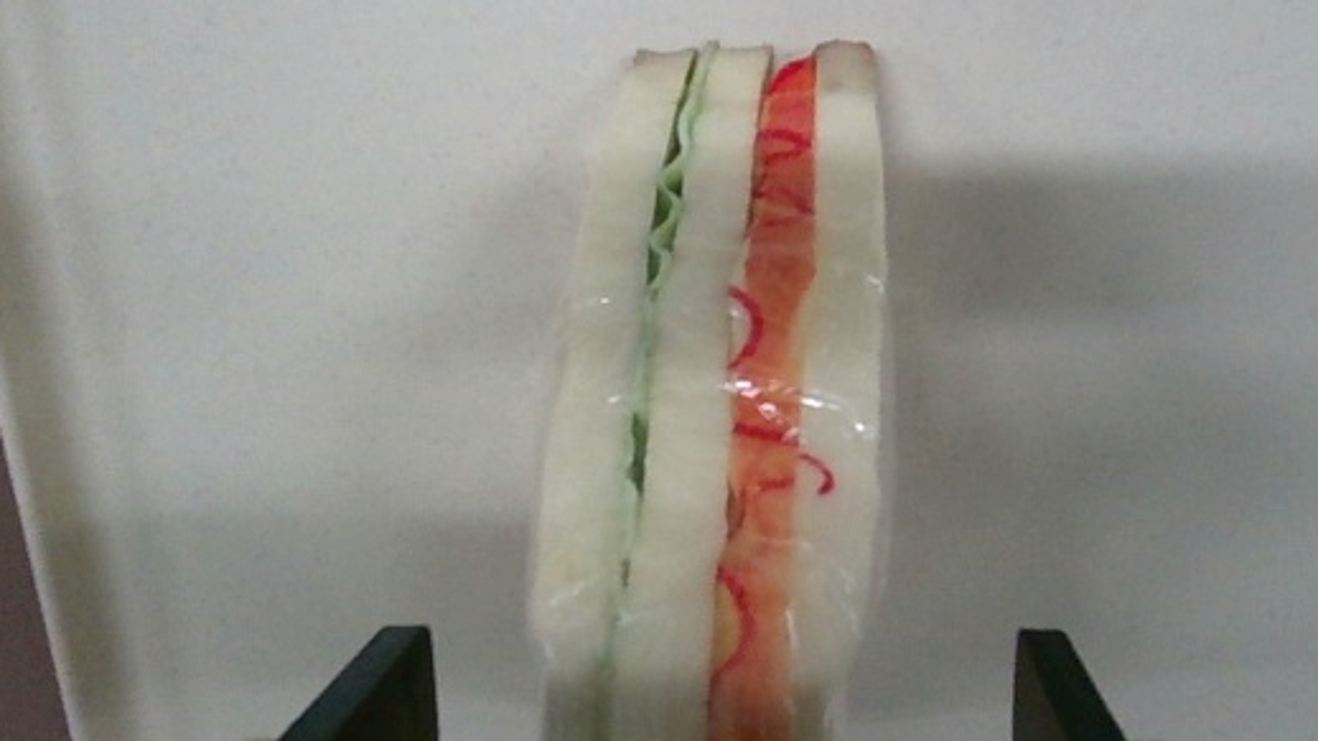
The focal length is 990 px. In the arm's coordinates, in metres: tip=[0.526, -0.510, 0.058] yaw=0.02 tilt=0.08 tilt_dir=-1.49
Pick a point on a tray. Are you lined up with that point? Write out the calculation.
Tray: pixel (1237, 14)
Going straight down, the gripper lands at: (732, 642)
Gap right in the image ~ 0.098 m
Gap up in the image ~ 0.101 m
Image right, in the arm's axes = (cos(yaw), sin(yaw)) = (cos(0.02), sin(0.02)) = (1.000, 0.020)
Image up, in the arm's axes = (-sin(yaw), cos(yaw)) = (-0.020, 1.000)
Move = gap right * image right + gap up * image up = 0.098 * (1.000, 0.020) + 0.101 * (-0.020, 1.000) = (0.096, 0.103) m
Target = tip + move = (0.526, -0.510) + (0.096, 0.103) = (0.622, -0.407) m
Distance to move = sqrt(0.096**2 + 0.103**2) = 0.141 m
Lined up (within 0.02 m)? 0.141 >= 0.02, so no
